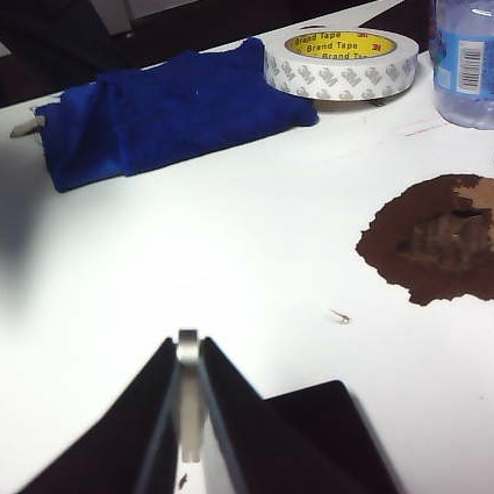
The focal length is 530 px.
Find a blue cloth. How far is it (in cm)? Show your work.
Position in the image: (131, 122)
Edges: (44, 144), (267, 85)
Apparent size = sqrt((267 - 44)^2 + (144 - 85)^2) = 231 px
Real size ≈ 20.0 cm
Distance from the camera = focal length * real size / apparent size = 530 * 20.0 / 231 = 45.9 cm
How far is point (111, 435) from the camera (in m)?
0.071
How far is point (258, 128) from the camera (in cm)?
39.0
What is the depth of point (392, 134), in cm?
36.0
